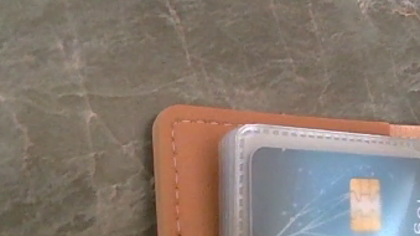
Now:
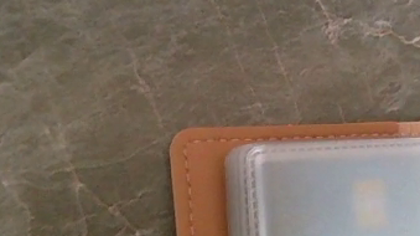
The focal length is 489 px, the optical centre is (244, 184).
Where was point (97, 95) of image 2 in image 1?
[121, 15]
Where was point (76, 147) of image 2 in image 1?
[92, 69]
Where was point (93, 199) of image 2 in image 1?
[106, 133]
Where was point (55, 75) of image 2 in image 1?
out of view
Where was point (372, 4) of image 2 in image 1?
out of view
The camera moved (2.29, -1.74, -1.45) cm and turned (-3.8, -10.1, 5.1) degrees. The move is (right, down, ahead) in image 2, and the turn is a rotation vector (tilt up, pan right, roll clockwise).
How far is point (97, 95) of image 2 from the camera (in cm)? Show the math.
In image 1: (121, 15)
Lens distortion: small
Without the rotation = (121, 15) rotated by (3.8, 10.1, -5.1) degrees = (192, -8)
Shift in y = -8 - 95 = -103 px
Pixels from centre = -8 - 184 = -192 px
Depth = (focal length * move down - pixels from centre * move ahead) / shift = (489 * (-1.74) - (-192) * (-1.45)) / (-103) = (-850.86 - 278.4) / (-103) = -1129.26 / (-103) = 11.0 cm
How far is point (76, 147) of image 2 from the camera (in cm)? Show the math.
In image 1: (92, 69)
Lens distortion: small
Without the rotation = (92, 69) rotated by (3.8, 10.1, -5.1) degrees = (170, 49)
Shift in y = 49 - 147 = -98 px
Pixels from centre = 49 - 184 = -135 px
Depth = (focal length * move down - pixels from centre * move ahead) / shift = (489 * (-1.74) - (-135) * (-1.45)) / (-98) = (-850.86 - 195.75) / (-98) = -1046.61 / (-98) = 10.7 cm
